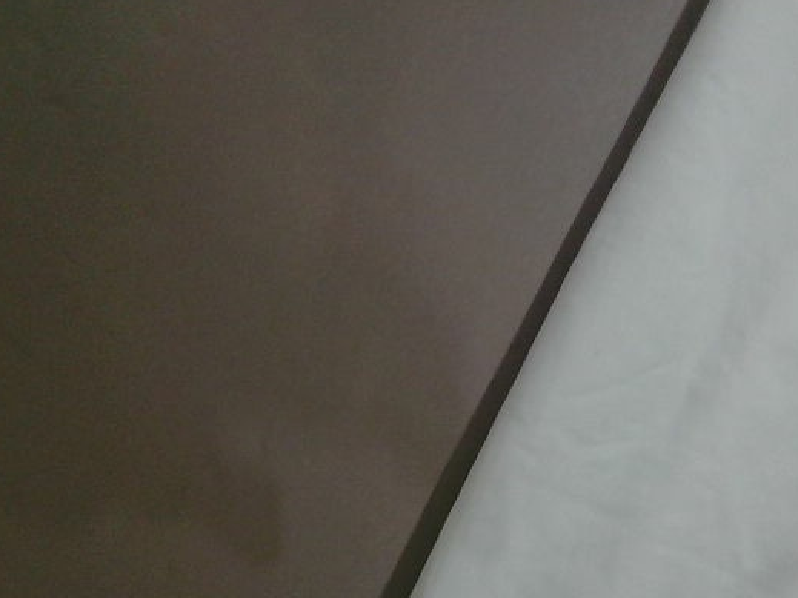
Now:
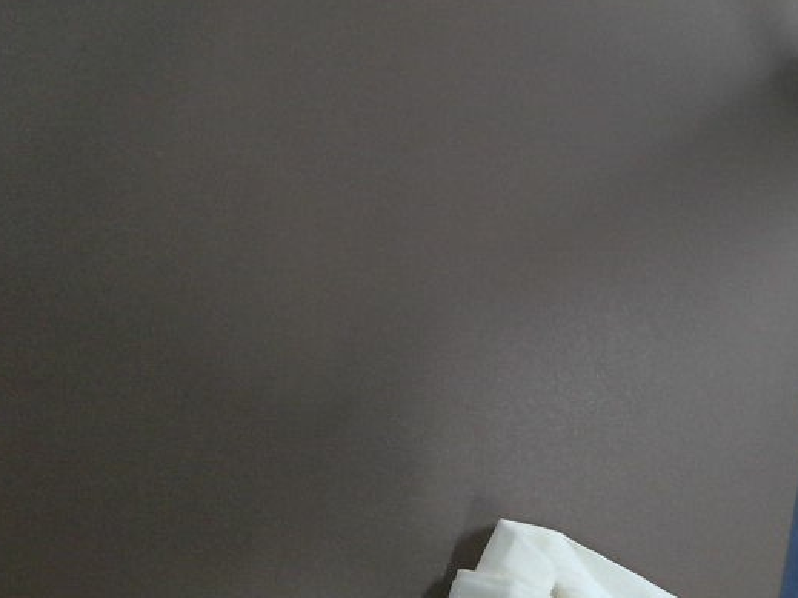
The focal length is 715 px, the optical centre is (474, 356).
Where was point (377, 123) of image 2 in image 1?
out of view
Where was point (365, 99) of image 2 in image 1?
out of view
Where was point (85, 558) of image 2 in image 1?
out of view
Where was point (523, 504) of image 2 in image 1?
out of view
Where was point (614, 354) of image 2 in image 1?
out of view
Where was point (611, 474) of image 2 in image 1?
out of view
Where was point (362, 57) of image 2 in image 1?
out of view
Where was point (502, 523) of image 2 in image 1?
out of view
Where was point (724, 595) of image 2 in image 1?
out of view
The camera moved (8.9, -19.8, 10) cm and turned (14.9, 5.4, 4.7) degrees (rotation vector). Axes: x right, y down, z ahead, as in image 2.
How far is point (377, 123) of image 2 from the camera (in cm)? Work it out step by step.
In image 1: out of view, so can't triangulate
Estimated depth ≈ 24.7 cm
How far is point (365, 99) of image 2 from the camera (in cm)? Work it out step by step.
In image 1: out of view, so can't triangulate
Estimated depth ≈ 24.8 cm
